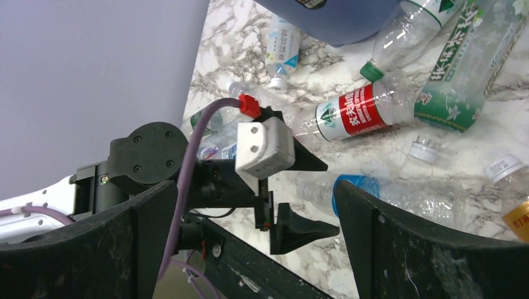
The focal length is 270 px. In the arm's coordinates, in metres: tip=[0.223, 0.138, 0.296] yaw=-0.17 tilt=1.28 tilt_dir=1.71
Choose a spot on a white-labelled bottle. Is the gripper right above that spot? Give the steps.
White-labelled bottle: at (372, 108)
Where the gripper would land: (422, 206)
Gap right in the image ≈ -0.022 m
Gap up in the image ≈ 0.123 m
Image right, in the arm's axes = (cos(yaw), sin(yaw)) = (cos(-0.17), sin(-0.17)) = (0.986, -0.169)
Image up, in the arm's axes = (-sin(yaw), cos(yaw)) = (0.169, 0.986)
Move = gap right × image right + gap up × image up = -0.022 × (0.986, -0.169) + 0.123 × (0.169, 0.986) = (-0.001, 0.125) m
Target = tip + move = (0.223, 0.138) + (-0.001, 0.125) = (0.222, 0.263) m
Length of the move = √((-0.001)² + 0.125²) = 0.125 m
Lined up (within 0.02 m)? 0.125 ≥ 0.02, so no
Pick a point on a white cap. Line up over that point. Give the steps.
White cap: at (421, 152)
Where the gripper would land: (422, 206)
Gap right in the image ≈ 0.023 m
Gap up in the image ≈ 0.058 m
Image right, in the arm's axes = (cos(yaw), sin(yaw)) = (cos(-0.17), sin(-0.17)) = (0.986, -0.169)
Image up, in the arm's axes = (-sin(yaw), cos(yaw)) = (0.169, 0.986)
Move = gap right × image right + gap up × image up = 0.023 × (0.986, -0.169) + 0.058 × (0.169, 0.986) = (0.032, 0.053) m
Target = tip + move = (0.223, 0.138) + (0.032, 0.053) = (0.255, 0.191) m
Length of the move = √(0.032² + 0.053²) = 0.062 m
Lined up before the move (within 0.02 m)? 0.062 ≥ 0.02, so no
